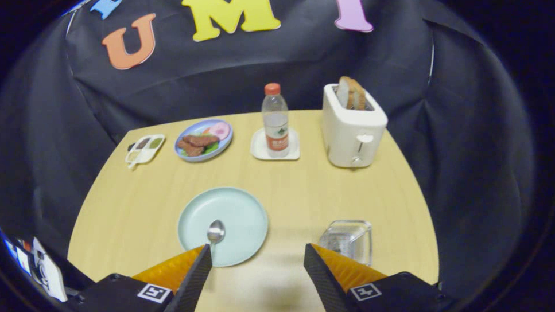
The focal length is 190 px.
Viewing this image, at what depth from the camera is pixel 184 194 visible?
1.391 feet

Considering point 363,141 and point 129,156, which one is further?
point 129,156

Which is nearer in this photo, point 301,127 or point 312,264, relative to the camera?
point 312,264

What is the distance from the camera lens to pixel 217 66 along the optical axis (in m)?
0.629

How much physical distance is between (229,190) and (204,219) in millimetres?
98

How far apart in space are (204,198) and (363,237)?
371mm

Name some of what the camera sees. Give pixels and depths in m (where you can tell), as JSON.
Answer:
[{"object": "white toaster", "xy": [353, 131], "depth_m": 0.376}, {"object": "water bottle", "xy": [275, 119]}, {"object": "pale wooden table", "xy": [288, 199], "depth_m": 0.409}, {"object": "small divided dish", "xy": [146, 148], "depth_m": 0.564}, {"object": "white coaster", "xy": [260, 151], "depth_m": 0.530}]

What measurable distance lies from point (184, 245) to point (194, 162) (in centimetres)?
29.5

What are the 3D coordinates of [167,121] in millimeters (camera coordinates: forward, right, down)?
(796, -545, -212)

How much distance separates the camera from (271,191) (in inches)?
16.86

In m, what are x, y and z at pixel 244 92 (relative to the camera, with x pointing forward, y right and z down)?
(0.730, -0.134, -0.309)

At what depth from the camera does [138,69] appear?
1.844ft

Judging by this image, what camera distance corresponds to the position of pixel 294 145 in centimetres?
53.8

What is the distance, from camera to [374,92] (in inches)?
28.38

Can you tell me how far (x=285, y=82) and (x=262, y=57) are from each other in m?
0.155

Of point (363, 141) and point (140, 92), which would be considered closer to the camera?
point (363, 141)

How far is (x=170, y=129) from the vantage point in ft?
2.228

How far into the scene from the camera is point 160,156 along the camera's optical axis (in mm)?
548
